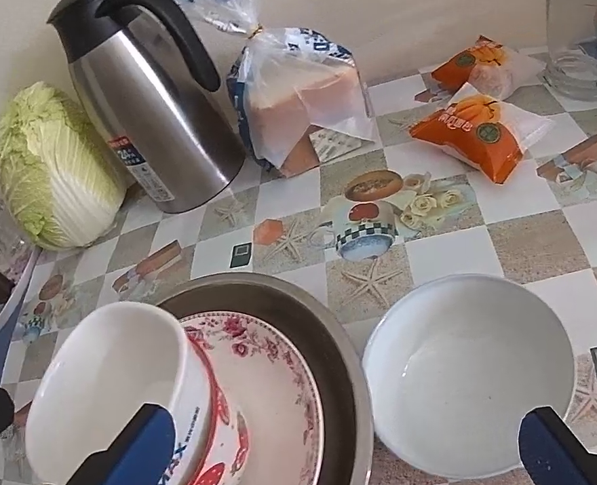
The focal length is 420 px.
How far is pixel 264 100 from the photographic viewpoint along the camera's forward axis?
1.134 feet

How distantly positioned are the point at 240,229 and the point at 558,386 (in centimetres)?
30.5

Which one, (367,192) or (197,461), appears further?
(367,192)

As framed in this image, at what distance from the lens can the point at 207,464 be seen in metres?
0.168

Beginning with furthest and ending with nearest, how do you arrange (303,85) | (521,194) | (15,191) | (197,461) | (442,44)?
(442,44), (15,191), (303,85), (521,194), (197,461)

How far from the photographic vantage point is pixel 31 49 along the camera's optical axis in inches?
16.99

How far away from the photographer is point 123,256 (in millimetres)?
457

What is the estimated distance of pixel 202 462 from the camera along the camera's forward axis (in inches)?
6.56

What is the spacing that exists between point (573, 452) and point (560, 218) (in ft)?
0.862

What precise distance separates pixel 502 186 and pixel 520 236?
5.4 centimetres

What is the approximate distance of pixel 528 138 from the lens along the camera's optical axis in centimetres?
31.2

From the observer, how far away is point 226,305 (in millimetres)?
277

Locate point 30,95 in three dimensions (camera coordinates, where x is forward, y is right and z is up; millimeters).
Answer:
(373, -300, 169)

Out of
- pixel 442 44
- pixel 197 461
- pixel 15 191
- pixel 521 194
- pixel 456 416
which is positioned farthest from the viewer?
pixel 442 44

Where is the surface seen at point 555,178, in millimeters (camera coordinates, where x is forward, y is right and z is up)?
(301, 214, 60)

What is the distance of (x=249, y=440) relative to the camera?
0.237m

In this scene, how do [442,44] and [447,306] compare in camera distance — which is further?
[442,44]

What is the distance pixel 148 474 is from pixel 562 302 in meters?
0.263

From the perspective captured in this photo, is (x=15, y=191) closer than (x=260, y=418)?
No

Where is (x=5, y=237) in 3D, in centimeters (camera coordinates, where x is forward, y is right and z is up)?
(55.4, -47.7, 2.1)

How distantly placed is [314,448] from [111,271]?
1.129 feet

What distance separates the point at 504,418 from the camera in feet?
0.670

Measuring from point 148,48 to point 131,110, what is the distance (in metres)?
0.062
